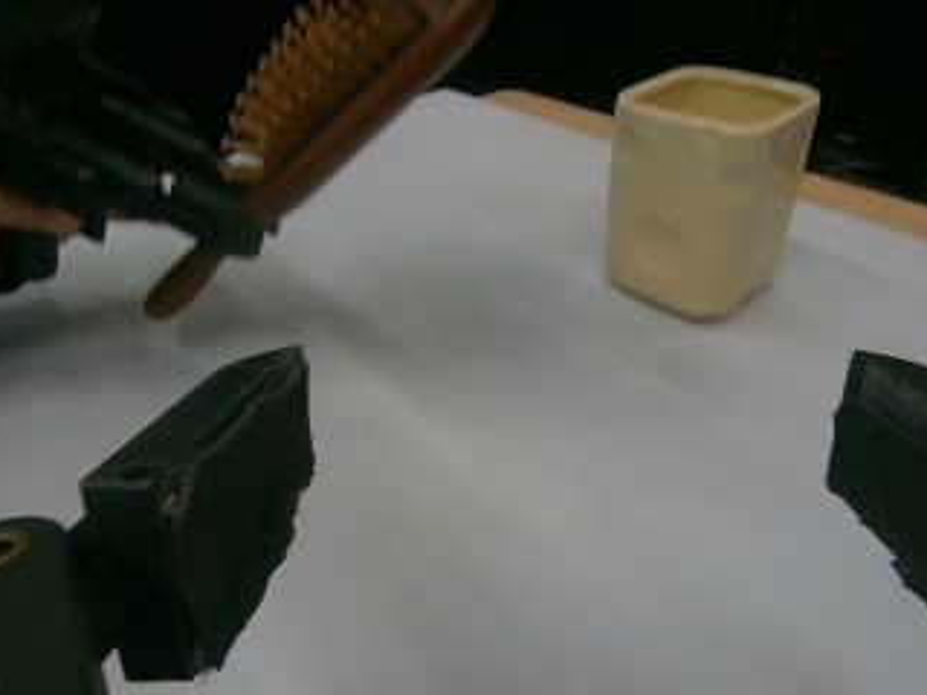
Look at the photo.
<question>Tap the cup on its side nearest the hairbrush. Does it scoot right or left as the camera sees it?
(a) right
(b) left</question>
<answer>(a)</answer>
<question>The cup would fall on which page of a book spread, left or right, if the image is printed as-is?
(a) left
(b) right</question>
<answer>(b)</answer>
